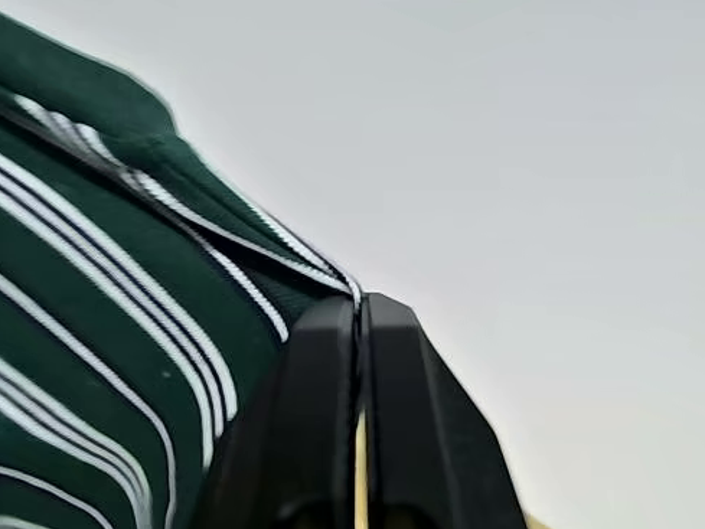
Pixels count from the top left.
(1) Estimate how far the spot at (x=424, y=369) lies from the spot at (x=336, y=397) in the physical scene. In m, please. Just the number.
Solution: 0.015
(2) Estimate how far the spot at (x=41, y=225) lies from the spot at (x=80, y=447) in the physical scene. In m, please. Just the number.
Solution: 0.073
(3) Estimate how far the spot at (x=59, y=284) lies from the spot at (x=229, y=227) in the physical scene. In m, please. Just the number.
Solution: 0.065
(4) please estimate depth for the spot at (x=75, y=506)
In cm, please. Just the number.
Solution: 15.1
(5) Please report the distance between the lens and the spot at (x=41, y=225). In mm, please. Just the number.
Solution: 130
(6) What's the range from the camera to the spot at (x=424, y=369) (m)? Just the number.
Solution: 0.068
